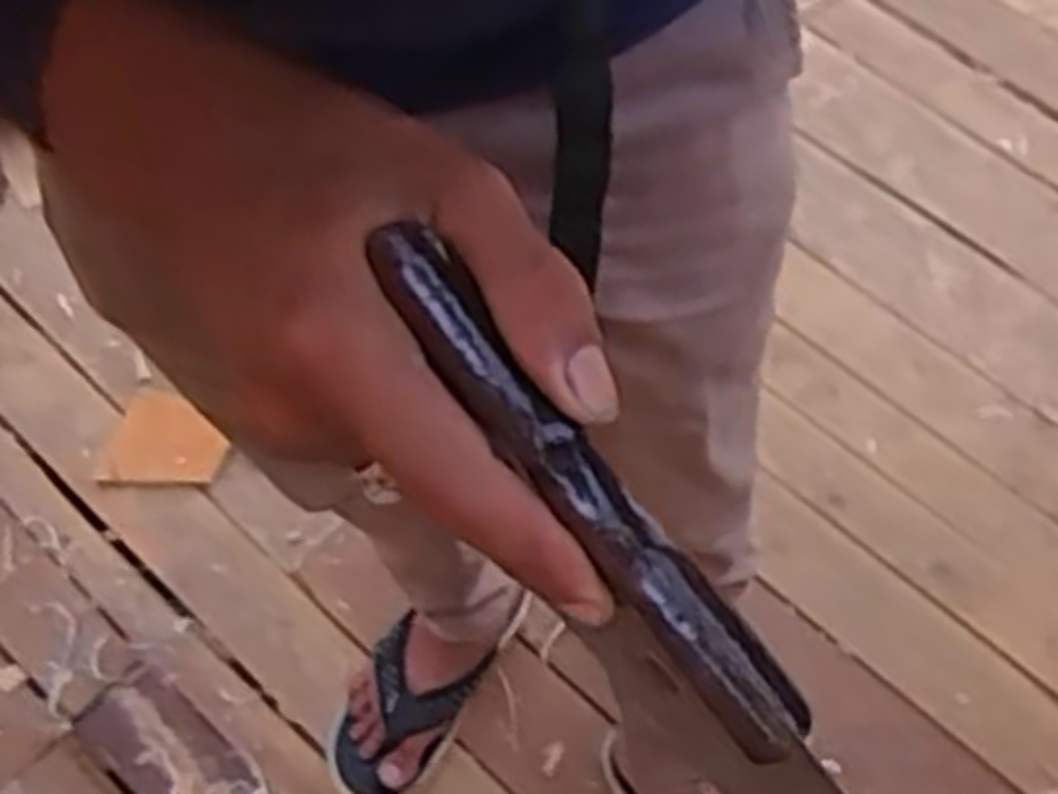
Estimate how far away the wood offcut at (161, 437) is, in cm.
137.2
